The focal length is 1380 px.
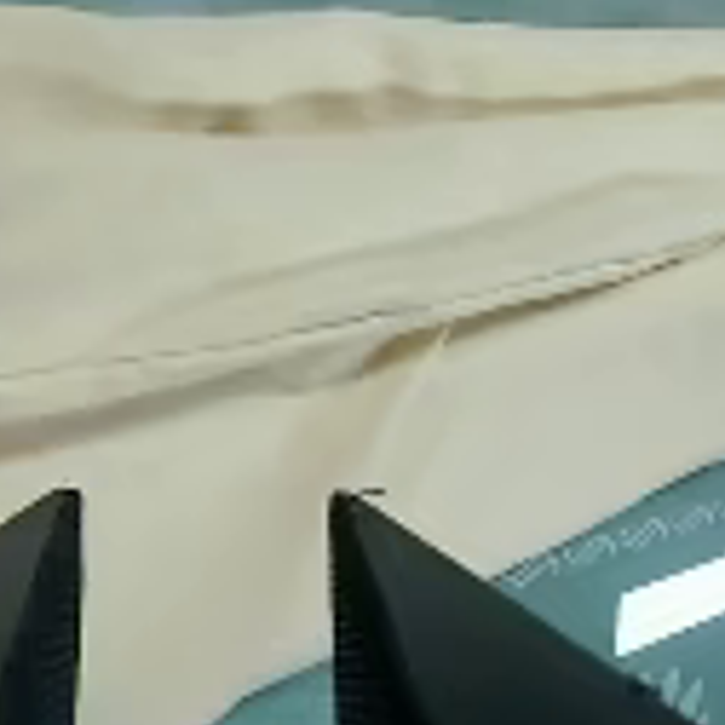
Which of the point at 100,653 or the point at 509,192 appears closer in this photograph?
the point at 100,653

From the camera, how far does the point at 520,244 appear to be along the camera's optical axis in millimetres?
399

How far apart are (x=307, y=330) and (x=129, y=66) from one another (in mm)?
84

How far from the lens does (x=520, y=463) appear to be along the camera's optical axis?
0.42 meters

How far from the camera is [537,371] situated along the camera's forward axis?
1.365 ft

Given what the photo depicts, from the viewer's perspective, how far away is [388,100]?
0.34 metres

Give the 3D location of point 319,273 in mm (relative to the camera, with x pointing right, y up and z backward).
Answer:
(-10, 22, -335)

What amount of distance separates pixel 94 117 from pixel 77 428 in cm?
6.5

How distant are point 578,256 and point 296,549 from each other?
0.14 m

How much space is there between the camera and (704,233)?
480 mm

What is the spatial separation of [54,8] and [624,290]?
236 millimetres

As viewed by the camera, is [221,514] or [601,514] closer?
[221,514]

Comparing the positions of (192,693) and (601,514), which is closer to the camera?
(192,693)

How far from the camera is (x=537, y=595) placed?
1.437 ft

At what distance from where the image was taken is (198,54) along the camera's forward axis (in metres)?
0.29

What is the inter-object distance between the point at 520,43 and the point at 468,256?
0.198 ft

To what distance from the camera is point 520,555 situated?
42.6cm

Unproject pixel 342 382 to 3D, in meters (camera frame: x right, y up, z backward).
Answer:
(-0.005, -0.005, -0.349)

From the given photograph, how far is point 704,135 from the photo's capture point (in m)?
0.47

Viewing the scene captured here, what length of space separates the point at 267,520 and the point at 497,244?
4.25 inches

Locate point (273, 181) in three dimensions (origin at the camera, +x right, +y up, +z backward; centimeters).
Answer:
(-2.1, 4.2, -31.9)
